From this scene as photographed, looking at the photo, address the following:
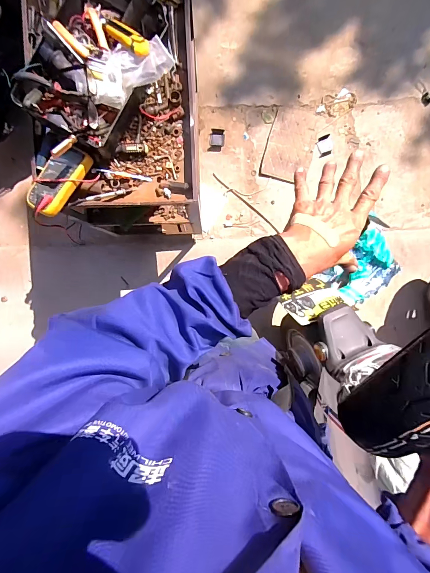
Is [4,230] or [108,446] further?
[4,230]

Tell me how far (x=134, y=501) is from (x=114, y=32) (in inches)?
32.48

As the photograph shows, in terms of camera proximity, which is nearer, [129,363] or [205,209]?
[129,363]

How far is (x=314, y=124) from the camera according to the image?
1.370m

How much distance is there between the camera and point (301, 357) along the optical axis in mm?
1170

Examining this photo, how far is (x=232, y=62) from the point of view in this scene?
4.407 ft

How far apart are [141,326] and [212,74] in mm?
1458

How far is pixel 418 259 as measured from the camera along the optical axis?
4.454 feet

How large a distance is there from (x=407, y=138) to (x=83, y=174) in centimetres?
141.1

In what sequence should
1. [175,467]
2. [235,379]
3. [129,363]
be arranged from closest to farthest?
[175,467]
[129,363]
[235,379]

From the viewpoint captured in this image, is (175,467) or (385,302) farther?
(385,302)

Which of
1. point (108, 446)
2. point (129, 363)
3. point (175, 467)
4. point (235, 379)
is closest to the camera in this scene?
point (108, 446)

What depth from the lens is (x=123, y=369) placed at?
0.267m

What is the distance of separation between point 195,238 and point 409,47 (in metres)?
1.264

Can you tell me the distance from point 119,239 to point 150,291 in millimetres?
1163

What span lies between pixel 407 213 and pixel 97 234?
142.2 centimetres

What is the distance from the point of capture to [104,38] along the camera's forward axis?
26.38 inches

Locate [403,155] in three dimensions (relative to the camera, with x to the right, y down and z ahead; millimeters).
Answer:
(860, -595, 1369)

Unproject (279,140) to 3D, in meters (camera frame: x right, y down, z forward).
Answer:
(0.297, -0.670, 1.377)

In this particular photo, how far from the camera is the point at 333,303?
1.032 metres

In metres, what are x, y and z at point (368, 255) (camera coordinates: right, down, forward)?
(0.671, -0.136, 1.315)

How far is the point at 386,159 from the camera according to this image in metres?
1.366

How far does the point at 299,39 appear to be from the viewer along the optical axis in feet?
4.314
